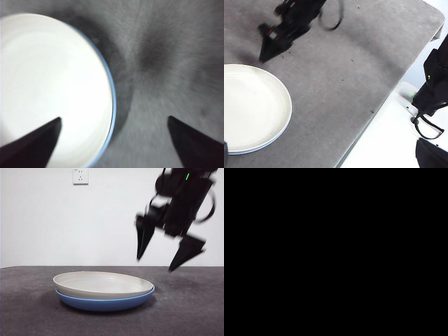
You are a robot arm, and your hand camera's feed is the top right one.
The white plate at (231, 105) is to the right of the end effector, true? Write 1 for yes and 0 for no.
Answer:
0
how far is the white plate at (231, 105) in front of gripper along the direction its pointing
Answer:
Still 34.7cm.
